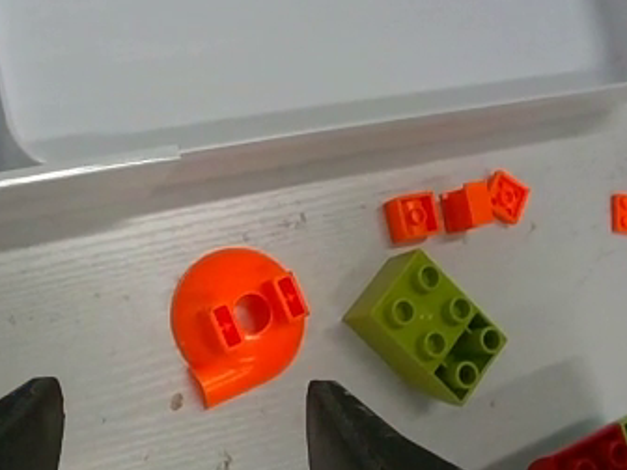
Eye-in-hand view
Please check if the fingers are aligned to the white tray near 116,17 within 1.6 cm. No
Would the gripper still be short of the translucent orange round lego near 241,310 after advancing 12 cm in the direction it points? No
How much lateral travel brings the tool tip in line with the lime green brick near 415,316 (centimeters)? 7.1 cm right
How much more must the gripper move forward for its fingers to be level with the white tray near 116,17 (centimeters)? Approximately 14.8 cm
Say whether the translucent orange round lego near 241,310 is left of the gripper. No
